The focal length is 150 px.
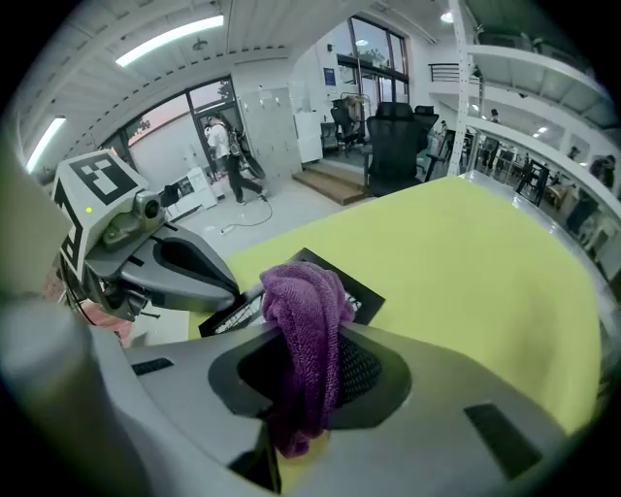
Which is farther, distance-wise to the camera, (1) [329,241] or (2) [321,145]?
(2) [321,145]

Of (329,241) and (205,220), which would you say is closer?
(329,241)

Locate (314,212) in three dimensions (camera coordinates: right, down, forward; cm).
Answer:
(4.8, -47.1, 188.7)

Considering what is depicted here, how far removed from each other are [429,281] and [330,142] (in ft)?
12.917

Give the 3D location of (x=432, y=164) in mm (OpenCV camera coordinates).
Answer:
(1017, -702, 924)

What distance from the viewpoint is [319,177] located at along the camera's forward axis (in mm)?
2490

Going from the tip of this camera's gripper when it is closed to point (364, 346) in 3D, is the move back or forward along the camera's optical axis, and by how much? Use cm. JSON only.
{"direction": "back", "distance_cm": 3.7}

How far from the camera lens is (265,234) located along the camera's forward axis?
68.46 inches

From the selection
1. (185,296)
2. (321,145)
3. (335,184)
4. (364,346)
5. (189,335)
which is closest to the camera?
(364,346)

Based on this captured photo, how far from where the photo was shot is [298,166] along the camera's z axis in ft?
9.657

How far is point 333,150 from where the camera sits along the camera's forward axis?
3224 mm

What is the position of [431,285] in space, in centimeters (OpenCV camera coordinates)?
(14.0, 4.4, 14.0)

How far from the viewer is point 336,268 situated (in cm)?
15.8

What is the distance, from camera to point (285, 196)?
2.358 meters

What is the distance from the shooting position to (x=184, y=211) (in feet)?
8.534

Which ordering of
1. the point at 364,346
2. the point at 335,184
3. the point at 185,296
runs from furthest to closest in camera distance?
the point at 335,184, the point at 185,296, the point at 364,346

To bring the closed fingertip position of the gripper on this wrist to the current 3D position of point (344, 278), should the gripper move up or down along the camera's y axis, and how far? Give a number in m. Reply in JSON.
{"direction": "up", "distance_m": 0.022}

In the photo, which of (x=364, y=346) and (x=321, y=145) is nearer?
(x=364, y=346)

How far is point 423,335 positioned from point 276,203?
7.820ft

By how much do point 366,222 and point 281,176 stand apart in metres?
3.212

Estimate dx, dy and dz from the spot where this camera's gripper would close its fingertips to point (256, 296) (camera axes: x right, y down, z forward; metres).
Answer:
(-0.052, -0.001, 0.042)

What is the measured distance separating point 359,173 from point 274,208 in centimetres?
145.8

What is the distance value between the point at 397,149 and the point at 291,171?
93.03 inches

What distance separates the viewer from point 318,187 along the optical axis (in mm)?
2184

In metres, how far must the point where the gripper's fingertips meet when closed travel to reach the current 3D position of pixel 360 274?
0.094

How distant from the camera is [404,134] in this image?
1007 mm

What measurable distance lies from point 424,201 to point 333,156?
3429 mm
